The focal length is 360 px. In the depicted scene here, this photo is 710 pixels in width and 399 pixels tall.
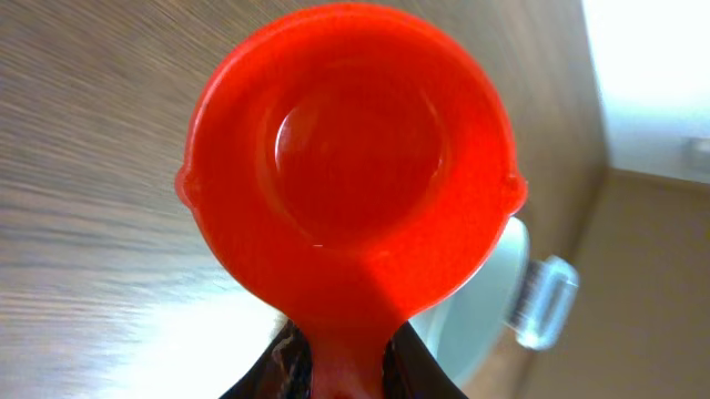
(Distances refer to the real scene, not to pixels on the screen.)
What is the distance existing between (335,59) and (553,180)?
530 millimetres

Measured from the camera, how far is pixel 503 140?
8.0cm

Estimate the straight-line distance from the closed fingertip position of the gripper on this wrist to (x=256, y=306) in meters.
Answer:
0.128

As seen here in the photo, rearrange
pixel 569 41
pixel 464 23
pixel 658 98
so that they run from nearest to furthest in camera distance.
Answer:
pixel 464 23, pixel 569 41, pixel 658 98

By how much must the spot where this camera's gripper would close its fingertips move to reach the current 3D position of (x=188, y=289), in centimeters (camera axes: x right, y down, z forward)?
(-8.1, 1.0, 8.1)

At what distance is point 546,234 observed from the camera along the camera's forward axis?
1.883ft

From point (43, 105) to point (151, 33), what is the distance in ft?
0.148

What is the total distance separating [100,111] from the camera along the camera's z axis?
133 millimetres

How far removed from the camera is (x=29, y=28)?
114 millimetres

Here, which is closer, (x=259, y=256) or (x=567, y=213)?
(x=259, y=256)

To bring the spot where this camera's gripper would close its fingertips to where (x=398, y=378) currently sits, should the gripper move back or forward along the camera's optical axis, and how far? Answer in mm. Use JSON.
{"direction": "back", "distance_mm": 28}

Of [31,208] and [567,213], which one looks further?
[567,213]

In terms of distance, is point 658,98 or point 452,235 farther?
point 658,98

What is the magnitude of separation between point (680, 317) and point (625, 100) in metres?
0.501

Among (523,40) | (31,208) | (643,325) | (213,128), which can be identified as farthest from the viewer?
(643,325)

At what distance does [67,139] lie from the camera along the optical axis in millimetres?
128

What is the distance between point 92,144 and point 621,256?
1.030 meters

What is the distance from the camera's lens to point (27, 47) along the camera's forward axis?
115 mm

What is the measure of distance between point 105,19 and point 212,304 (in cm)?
13.4

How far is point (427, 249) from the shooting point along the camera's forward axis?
0.300 feet

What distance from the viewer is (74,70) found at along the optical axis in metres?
0.125

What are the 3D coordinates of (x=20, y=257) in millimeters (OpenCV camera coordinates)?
(-120, 21, 128)

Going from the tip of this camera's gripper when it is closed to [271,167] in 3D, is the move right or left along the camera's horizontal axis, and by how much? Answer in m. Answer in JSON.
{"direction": "left", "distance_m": 0.021}

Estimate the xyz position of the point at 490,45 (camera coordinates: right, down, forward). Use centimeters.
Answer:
(11.6, -13.2, 30.7)

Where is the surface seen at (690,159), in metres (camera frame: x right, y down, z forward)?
(0.672, -0.083, 0.716)

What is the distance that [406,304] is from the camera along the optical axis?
8.1cm

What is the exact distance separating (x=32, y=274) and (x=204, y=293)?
2.72 inches
